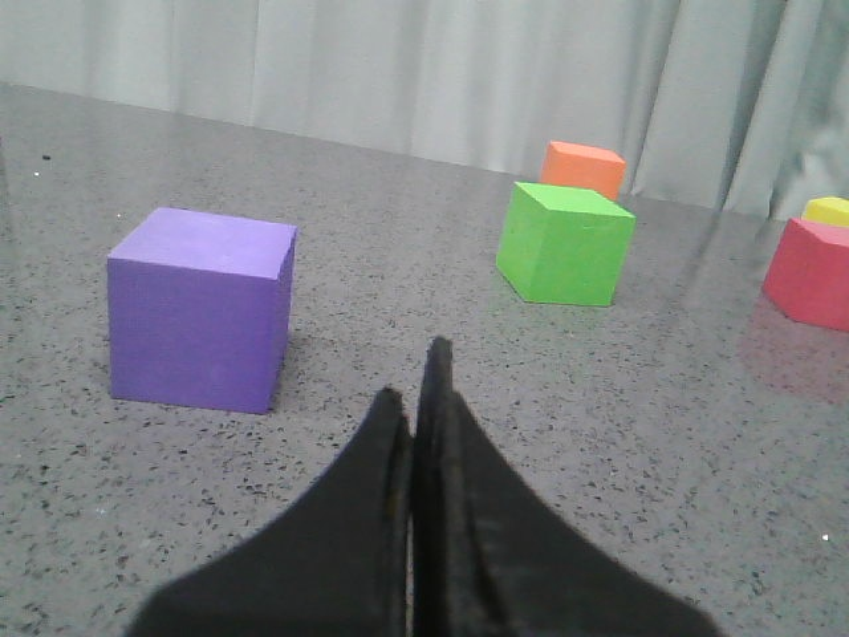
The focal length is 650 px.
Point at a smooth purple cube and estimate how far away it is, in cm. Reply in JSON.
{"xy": [200, 311], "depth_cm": 23.9}
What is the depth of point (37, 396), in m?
0.25
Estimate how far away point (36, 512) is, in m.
0.20
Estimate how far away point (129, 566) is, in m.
0.19
